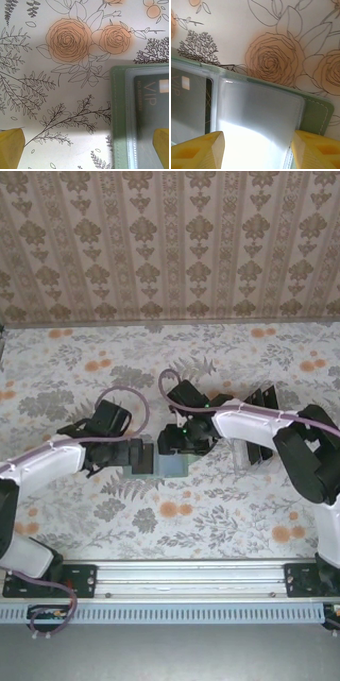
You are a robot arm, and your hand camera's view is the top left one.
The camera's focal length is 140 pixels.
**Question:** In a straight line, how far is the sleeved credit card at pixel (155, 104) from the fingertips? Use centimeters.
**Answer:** 6.0 centimeters

